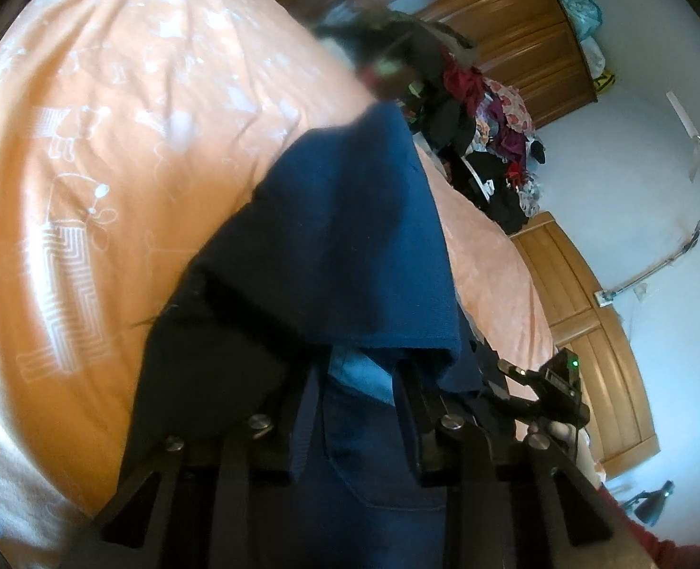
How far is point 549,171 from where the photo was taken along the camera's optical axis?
1516mm

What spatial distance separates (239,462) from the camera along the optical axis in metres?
0.058

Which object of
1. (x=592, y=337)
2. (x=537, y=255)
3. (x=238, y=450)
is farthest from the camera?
(x=537, y=255)

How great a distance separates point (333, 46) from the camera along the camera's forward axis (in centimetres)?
104.2

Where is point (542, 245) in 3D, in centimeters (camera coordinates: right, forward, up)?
(104.9, 134.1, 22.0)

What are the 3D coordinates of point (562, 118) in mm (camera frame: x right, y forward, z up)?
(1663, 1579, 1331)

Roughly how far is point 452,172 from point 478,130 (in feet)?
1.099

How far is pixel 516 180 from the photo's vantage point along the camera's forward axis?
1.426 meters

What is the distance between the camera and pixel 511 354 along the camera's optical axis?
1.985ft

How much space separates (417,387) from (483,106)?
1.741m

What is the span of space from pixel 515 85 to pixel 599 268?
1369 millimetres

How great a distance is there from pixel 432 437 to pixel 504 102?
1.895m

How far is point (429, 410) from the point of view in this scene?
0.083m

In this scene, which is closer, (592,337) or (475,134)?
(592,337)

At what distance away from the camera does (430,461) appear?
0.211ft

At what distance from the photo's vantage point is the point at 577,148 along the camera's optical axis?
140.8 cm

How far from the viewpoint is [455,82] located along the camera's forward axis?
1092 mm

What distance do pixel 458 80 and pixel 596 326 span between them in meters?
1.323

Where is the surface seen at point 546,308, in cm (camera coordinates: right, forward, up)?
(93.3, 116.5, -11.0)

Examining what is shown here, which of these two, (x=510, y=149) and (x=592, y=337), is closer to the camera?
(x=592, y=337)

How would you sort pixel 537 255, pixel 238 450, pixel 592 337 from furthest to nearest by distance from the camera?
pixel 537 255, pixel 592 337, pixel 238 450

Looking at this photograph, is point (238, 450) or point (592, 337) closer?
point (238, 450)

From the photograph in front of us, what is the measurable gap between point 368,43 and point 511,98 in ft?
3.123
